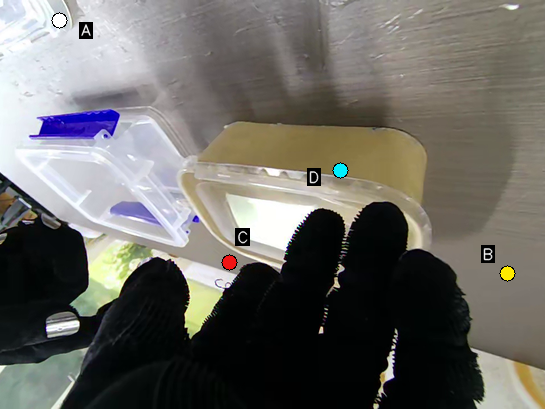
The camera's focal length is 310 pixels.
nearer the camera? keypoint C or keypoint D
keypoint D
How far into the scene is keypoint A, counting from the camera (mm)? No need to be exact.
219
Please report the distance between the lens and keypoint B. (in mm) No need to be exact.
239
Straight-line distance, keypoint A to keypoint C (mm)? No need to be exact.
377
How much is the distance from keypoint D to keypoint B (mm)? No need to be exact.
166
